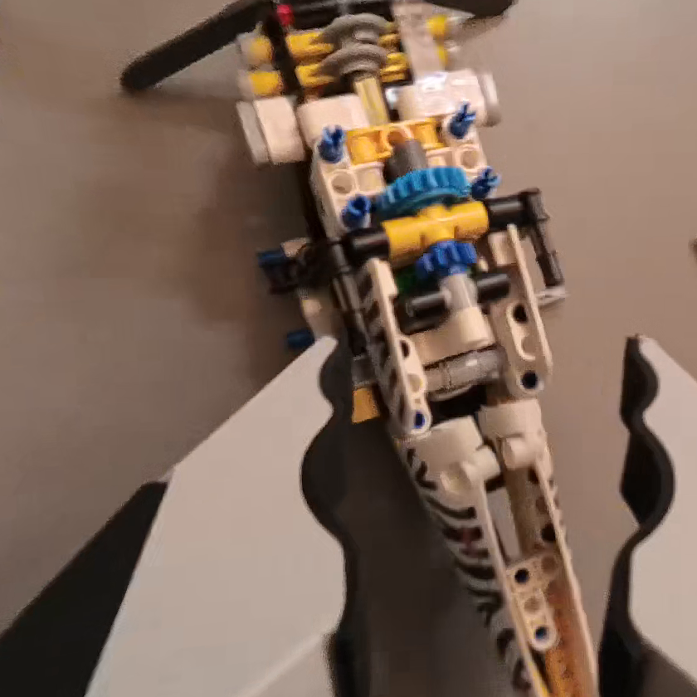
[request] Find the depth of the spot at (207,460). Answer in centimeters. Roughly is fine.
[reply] 10
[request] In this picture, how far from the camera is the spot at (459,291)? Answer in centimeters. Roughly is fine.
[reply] 15
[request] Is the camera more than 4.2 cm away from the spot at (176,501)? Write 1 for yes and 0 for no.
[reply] 1
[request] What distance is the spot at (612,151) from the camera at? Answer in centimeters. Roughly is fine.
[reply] 21
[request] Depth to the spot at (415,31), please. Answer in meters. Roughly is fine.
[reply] 0.17
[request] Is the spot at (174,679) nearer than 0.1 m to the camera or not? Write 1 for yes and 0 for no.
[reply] 1
